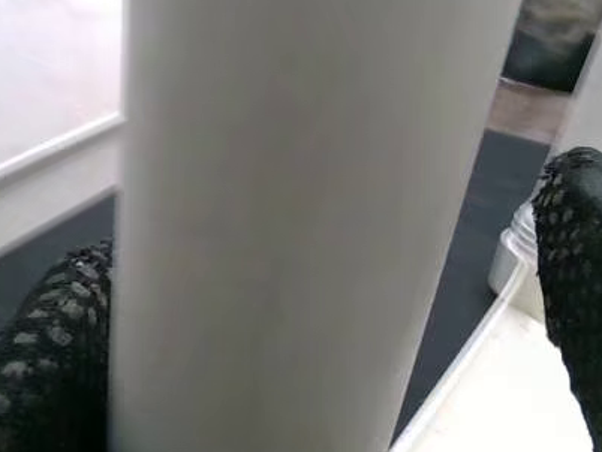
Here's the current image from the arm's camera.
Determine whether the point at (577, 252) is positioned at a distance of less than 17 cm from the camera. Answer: yes
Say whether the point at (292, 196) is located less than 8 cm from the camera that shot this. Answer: yes
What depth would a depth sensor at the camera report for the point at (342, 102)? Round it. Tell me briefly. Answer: Estimated at 5 cm.
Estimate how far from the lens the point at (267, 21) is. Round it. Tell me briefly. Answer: It's 5 cm away.
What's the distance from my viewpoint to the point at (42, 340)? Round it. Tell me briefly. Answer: Approximately 7 cm.
